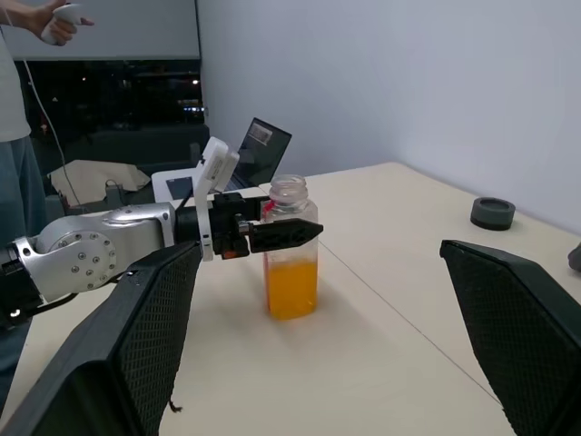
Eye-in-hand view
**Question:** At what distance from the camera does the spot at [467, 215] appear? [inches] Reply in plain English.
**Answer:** Somewhere near 24.7 inches.

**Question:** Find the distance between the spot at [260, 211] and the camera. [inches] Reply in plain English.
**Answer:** Around 14.1 inches.

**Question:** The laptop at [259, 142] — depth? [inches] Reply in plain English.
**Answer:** It's roughly 48.3 inches from the lens.

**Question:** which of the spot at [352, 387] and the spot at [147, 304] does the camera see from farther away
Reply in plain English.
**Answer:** The spot at [352, 387] is farther.

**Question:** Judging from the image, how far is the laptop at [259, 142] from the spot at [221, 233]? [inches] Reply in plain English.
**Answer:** 36.4 inches or so.

